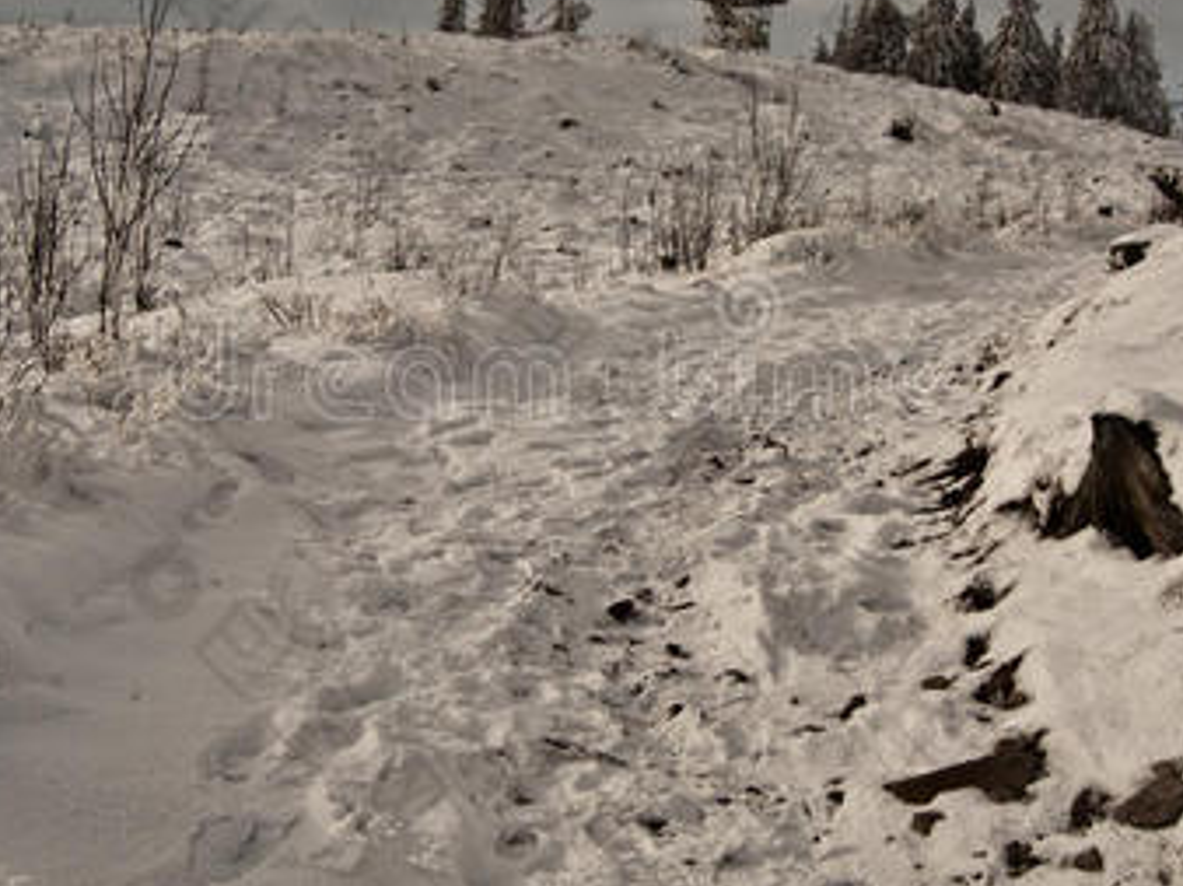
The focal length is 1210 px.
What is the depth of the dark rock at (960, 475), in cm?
541.4
